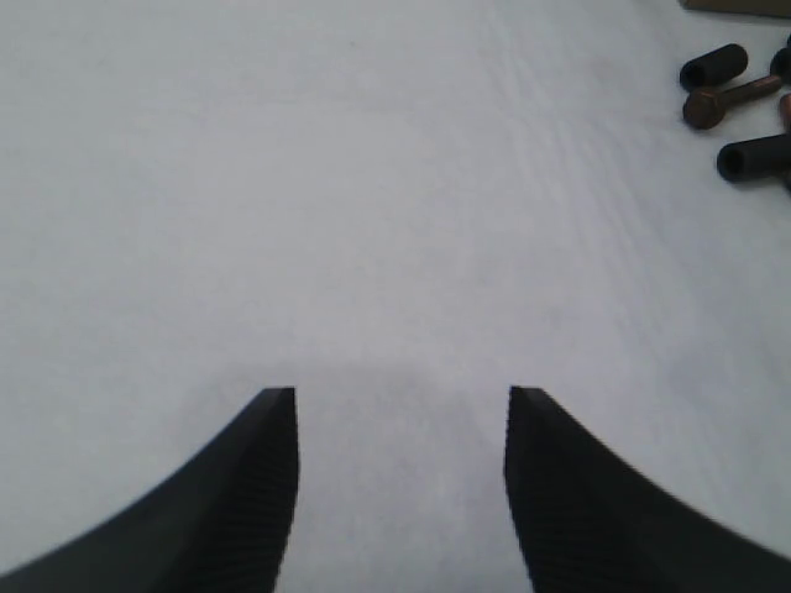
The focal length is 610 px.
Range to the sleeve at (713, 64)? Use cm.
31.6
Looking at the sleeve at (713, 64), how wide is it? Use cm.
1.7
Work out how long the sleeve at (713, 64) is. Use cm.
3.8
